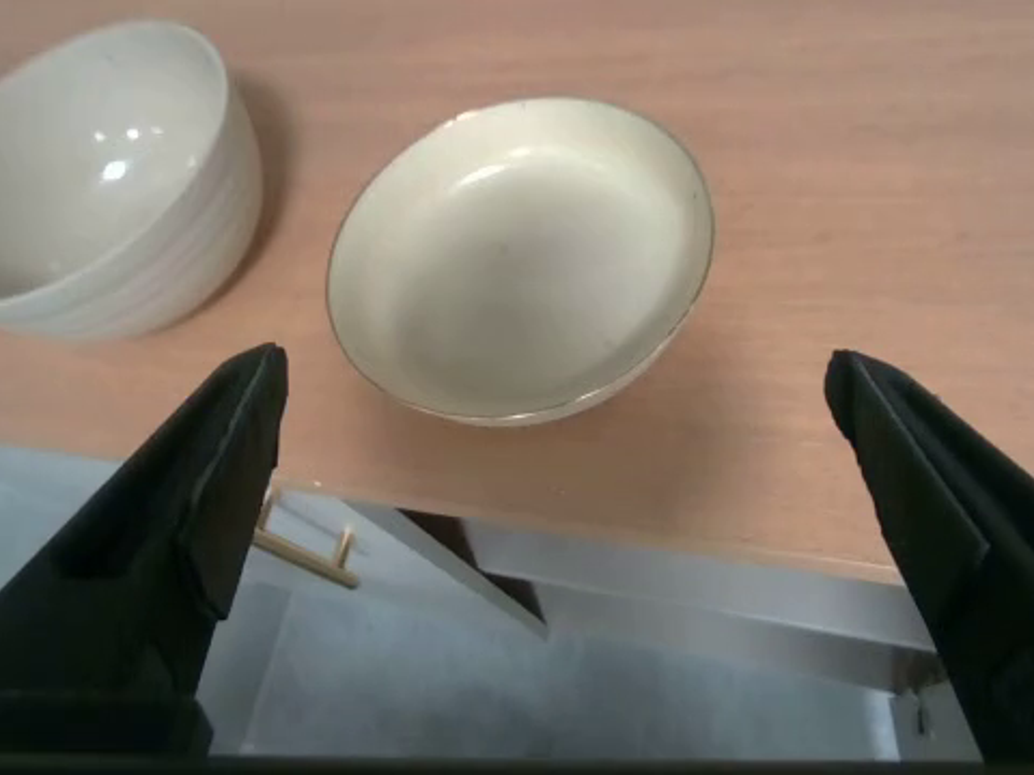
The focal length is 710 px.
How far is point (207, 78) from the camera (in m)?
0.33
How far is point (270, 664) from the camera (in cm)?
104.2
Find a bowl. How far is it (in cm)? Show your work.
Position in the image: (524, 240)
Edges: (330, 262), (707, 262)
Span in the image = 707 - 330 = 377 px
True span ≈ 15.6 cm
Distance from the camera = focal length × true span / span in the image = 710 × 15.6 / 377 = 29.4 cm
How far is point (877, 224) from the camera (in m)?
0.28
